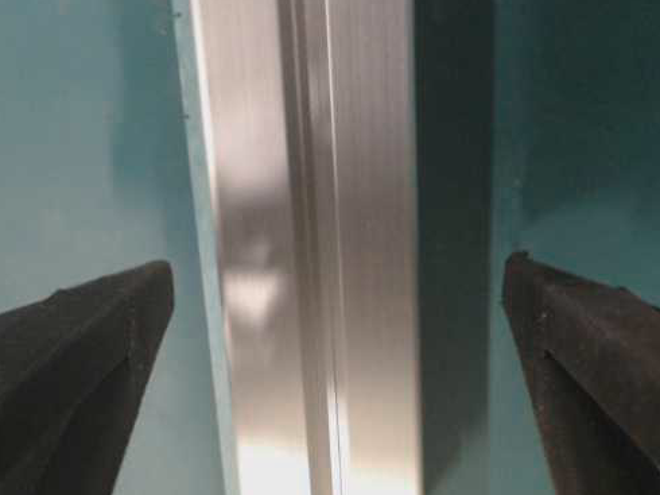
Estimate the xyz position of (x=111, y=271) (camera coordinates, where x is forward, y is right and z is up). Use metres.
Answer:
(0.183, -0.046, -0.005)

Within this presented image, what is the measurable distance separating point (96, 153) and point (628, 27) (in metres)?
0.106

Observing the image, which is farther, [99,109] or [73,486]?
[99,109]

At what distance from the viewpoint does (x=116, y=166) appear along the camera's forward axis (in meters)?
0.176

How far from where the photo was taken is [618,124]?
0.567 feet

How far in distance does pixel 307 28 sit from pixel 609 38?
7.3cm

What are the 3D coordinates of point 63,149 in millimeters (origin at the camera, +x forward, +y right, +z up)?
(175, -53, 20)

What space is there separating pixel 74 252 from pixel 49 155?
21 mm

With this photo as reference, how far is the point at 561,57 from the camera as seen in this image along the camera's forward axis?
0.168 metres

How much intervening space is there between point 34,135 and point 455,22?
0.279 ft

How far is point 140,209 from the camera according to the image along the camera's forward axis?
17.9 cm

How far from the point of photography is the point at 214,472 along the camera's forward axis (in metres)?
0.201

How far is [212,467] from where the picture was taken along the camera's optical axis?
20.0cm

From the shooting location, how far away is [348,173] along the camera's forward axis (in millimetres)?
127

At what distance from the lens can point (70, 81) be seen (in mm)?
170

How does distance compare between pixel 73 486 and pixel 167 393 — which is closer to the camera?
pixel 73 486

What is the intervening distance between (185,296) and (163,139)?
0.034 metres

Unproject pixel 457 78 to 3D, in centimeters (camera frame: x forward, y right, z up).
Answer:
(16.8, 2.4, 3.2)

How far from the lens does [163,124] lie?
17.3 centimetres
